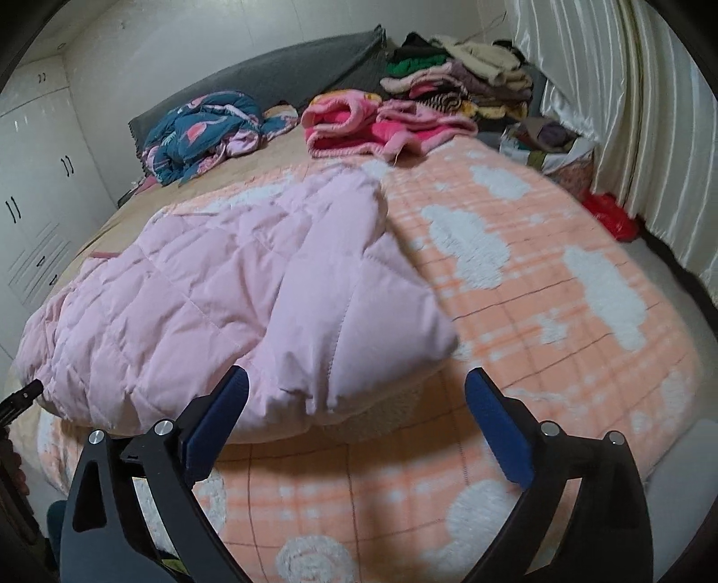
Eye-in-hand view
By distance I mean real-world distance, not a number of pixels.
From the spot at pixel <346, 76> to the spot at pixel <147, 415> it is 203.9 centimeters.
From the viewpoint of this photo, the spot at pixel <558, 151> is 92.1 centimeters away.
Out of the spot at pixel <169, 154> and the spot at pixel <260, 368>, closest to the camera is the spot at pixel <260, 368>.
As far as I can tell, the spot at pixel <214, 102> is 107.0 centimeters from the camera.
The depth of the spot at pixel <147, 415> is 13.1 centimeters.
